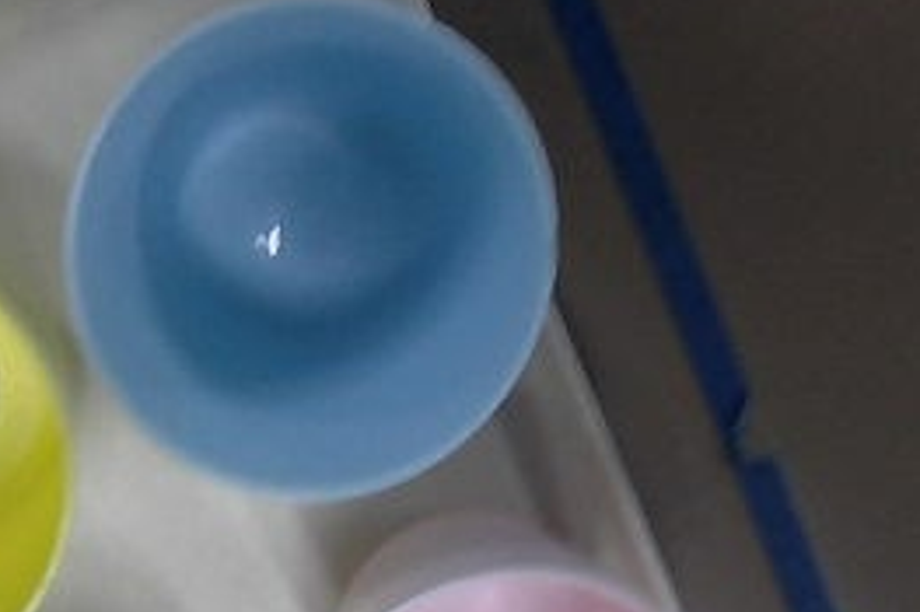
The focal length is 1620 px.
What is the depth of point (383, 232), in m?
0.330
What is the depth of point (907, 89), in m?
0.345
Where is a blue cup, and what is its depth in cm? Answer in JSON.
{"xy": [309, 232], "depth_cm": 33.3}
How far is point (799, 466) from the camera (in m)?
0.357
